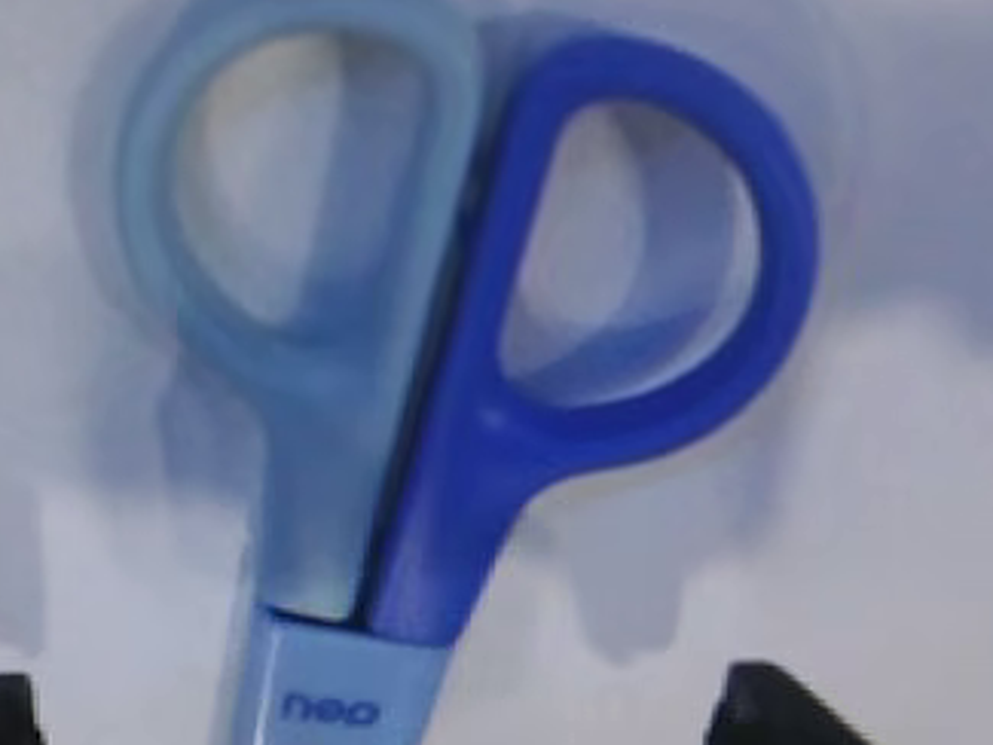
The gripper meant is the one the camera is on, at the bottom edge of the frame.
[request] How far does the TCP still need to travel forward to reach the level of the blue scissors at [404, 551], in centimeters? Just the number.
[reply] 0.9
